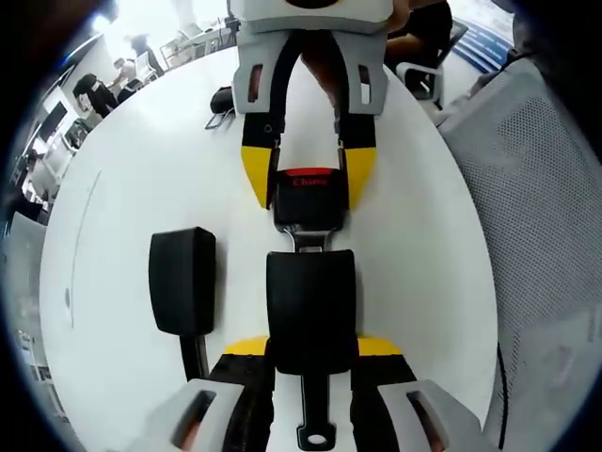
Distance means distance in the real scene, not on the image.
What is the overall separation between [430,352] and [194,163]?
0.277 metres

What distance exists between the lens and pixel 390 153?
16.8 cm

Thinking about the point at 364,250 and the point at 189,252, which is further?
the point at 364,250

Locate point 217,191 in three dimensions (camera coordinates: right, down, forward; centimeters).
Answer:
(-8.0, -4.1, 16.0)

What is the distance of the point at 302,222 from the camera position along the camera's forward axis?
128 mm

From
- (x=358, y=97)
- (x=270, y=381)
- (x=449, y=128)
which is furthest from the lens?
(x=449, y=128)

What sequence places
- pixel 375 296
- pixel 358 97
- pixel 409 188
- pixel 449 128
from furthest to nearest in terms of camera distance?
pixel 449 128 > pixel 409 188 > pixel 375 296 > pixel 358 97

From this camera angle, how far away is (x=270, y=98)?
9.8 cm

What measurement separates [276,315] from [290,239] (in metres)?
0.061

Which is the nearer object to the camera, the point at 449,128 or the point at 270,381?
the point at 270,381

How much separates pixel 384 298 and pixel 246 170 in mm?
128

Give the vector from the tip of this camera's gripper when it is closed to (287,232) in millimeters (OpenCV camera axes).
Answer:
(-18, -63, 17)

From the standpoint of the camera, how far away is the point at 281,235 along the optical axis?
0.145 m

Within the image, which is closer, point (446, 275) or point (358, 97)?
point (358, 97)

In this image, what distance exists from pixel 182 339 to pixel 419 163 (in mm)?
253

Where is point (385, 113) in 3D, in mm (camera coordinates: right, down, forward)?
(90, -147, 188)

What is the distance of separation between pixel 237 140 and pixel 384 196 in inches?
6.03

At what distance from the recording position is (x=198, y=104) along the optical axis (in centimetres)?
21.4

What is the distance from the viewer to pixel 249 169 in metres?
0.122

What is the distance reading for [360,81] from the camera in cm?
9.1

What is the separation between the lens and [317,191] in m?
0.129

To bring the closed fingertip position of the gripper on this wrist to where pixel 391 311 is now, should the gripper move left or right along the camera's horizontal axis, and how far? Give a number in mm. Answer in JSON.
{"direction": "right", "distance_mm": 55}

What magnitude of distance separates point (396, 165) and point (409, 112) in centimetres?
10.6

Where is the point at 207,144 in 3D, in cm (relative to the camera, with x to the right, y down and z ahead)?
(-11.1, -10.3, 18.1)

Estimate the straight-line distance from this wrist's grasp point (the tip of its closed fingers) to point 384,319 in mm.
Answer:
50

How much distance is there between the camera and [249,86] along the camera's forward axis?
0.092m

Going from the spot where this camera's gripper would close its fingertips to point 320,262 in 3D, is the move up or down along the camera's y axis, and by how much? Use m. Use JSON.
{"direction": "up", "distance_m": 0.046}
